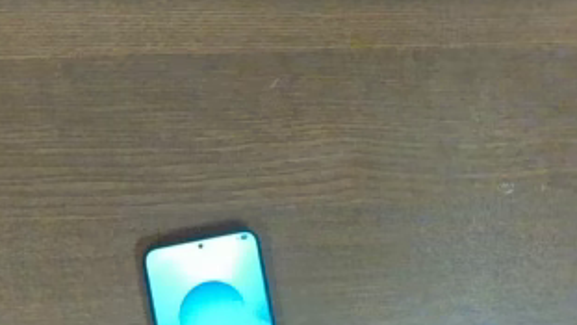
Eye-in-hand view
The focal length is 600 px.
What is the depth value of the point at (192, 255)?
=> Around 37.7 cm.
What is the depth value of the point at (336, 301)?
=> Around 41.0 cm.
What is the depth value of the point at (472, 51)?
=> Around 45.7 cm.
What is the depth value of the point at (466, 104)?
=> Around 45.1 cm.
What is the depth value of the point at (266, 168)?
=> Around 40.6 cm.
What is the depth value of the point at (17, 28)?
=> Around 37.1 cm.
